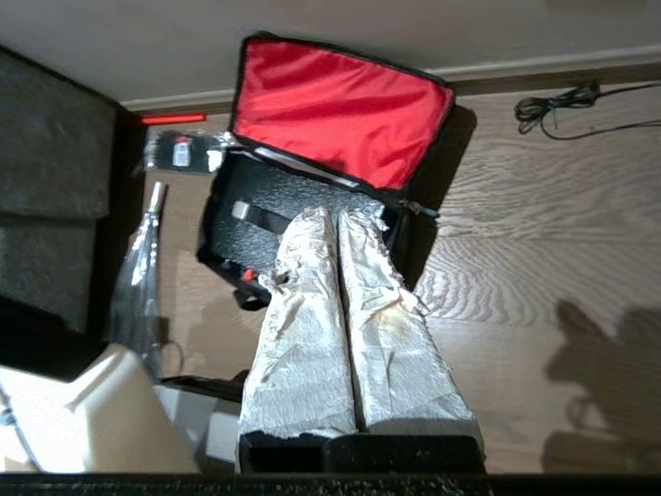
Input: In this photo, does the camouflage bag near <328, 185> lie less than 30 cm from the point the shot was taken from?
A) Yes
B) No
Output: B) No
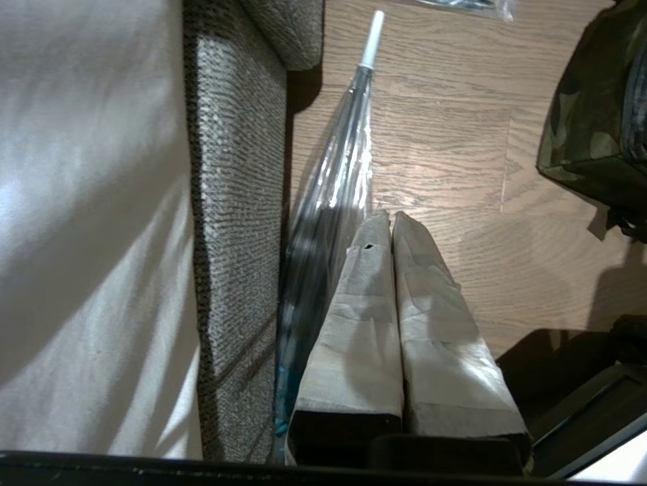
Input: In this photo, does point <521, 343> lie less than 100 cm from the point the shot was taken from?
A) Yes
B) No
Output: A) Yes
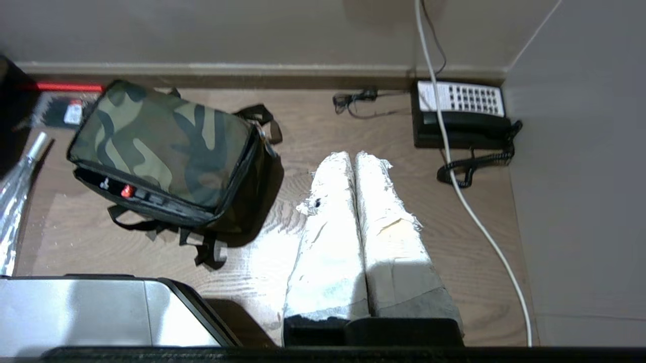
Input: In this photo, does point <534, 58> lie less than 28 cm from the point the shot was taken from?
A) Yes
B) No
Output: B) No
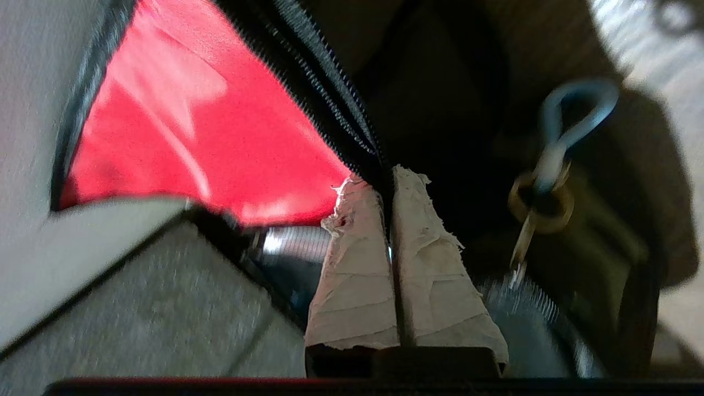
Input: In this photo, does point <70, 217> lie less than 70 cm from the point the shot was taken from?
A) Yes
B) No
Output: A) Yes
